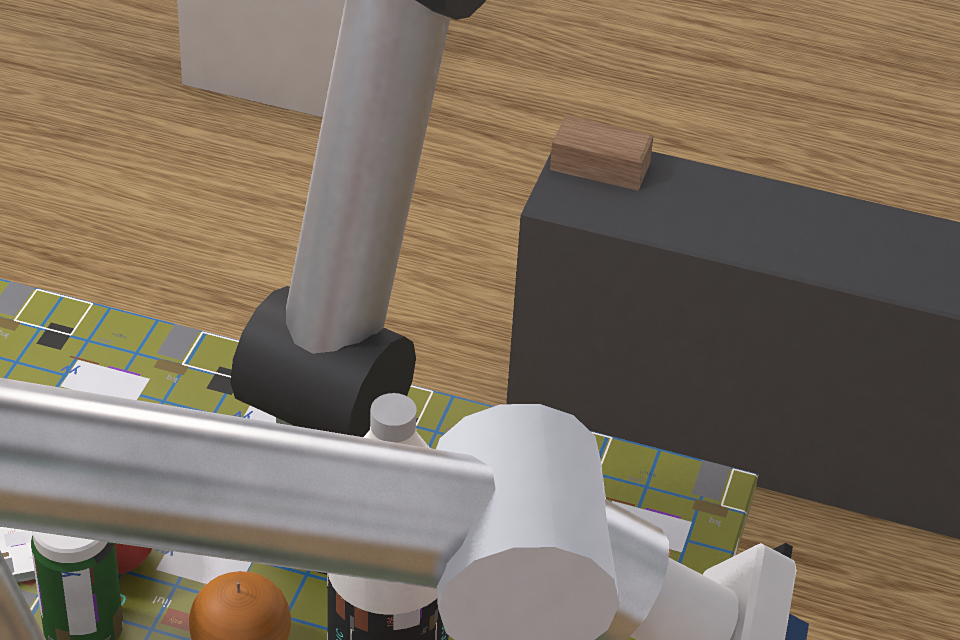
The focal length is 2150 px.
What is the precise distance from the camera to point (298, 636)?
1656 millimetres

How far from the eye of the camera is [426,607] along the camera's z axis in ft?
4.87

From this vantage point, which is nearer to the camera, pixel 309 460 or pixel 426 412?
pixel 309 460

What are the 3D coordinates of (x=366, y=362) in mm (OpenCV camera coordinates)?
(-84, 32, 1597)

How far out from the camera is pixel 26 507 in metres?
1.02

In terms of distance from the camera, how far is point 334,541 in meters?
1.07

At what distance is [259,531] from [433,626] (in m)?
0.47

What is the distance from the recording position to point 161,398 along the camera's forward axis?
1.84 meters

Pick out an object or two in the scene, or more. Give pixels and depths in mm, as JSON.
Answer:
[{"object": "jar", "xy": [77, 587], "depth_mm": 1570}]

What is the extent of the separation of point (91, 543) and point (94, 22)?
7.348 ft

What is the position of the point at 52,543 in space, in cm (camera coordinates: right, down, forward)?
(-30.9, 16.1, 155.1)

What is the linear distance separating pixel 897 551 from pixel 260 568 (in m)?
1.37

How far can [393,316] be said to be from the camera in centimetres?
314.9

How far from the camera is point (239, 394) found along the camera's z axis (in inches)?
64.91

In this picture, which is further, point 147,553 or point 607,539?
point 147,553

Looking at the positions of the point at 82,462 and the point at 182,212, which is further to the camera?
the point at 182,212

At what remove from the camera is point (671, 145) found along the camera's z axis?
3.48m

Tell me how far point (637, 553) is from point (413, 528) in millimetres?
125
